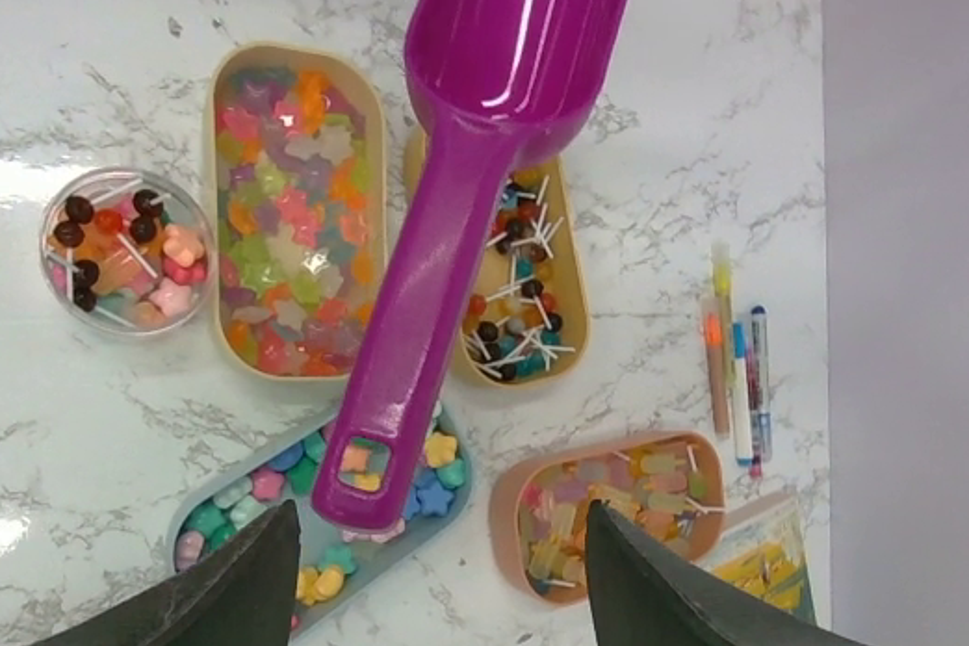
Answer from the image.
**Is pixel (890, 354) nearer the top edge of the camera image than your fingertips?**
yes

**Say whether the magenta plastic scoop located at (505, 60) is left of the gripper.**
no

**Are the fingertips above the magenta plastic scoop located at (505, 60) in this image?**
no

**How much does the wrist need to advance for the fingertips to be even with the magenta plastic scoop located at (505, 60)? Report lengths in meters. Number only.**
0.119

